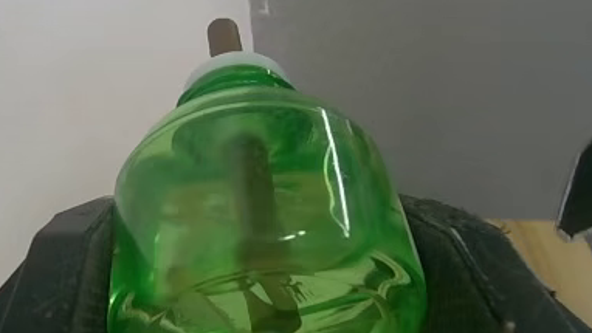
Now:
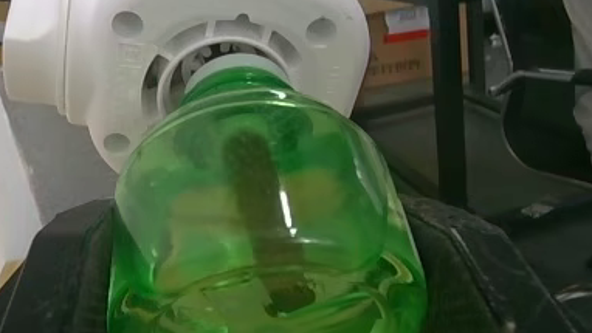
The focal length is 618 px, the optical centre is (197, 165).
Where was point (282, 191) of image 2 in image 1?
moved
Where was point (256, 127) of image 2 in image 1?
moved
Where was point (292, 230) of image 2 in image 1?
moved
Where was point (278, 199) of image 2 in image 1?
moved
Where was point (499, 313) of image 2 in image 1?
on the gripper
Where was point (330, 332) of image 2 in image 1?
on the gripper
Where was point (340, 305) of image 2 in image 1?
on the gripper
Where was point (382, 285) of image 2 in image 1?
on the gripper
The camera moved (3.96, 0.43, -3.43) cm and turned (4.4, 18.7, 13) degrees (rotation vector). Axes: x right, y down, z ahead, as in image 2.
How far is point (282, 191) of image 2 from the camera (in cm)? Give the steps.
Match in image 1: it moved, so can't triangulate
Depth: about 7.8 cm
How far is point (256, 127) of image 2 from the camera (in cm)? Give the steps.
Match in image 1: it moved, so can't triangulate
Depth: about 8.5 cm
